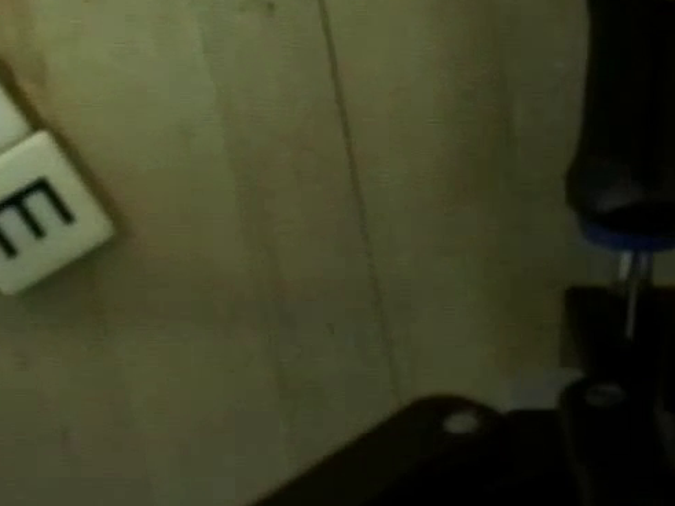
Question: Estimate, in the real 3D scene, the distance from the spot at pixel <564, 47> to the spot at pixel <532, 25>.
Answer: ~7 mm

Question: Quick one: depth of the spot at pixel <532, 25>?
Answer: ~163 mm

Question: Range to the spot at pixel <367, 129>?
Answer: ~162 mm

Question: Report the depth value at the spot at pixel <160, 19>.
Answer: ~154 mm

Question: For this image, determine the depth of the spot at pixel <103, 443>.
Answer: ~166 mm

